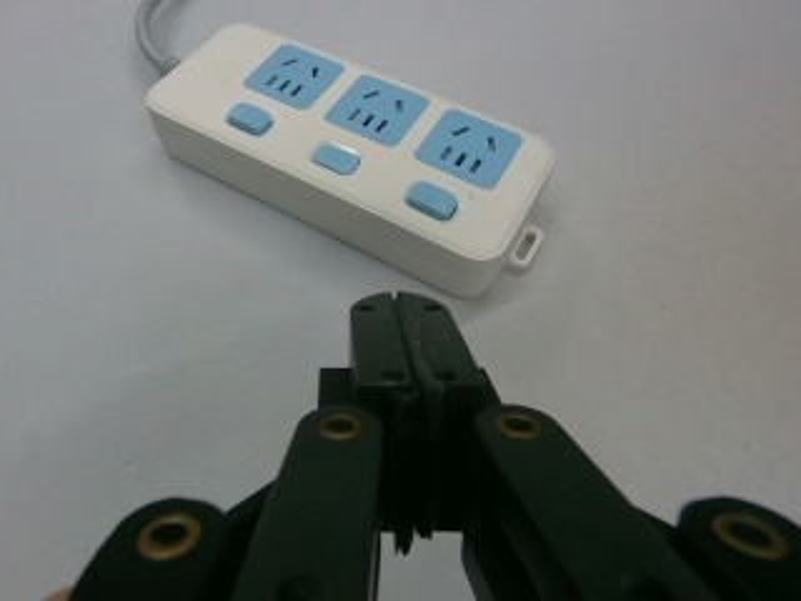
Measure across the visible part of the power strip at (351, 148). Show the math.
Physical span ≈ 7.4 cm
Edge pixels: (320, 229), (381, 75)
Span in the image = √((381 − 320)² + (229 − 75)²) = 166 px
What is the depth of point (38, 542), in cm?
17.1
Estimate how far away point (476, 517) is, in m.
0.075
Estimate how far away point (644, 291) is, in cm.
22.1
